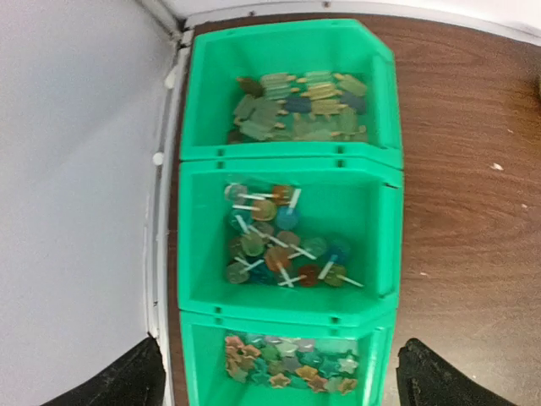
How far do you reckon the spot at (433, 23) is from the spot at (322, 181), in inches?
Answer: 9.6 in
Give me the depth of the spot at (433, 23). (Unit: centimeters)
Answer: 25.3 cm
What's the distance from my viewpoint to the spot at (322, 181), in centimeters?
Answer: 24.7 cm
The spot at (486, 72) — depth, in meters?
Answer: 0.240 m
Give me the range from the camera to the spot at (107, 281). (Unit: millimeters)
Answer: 279 mm
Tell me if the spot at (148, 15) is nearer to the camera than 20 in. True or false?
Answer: true
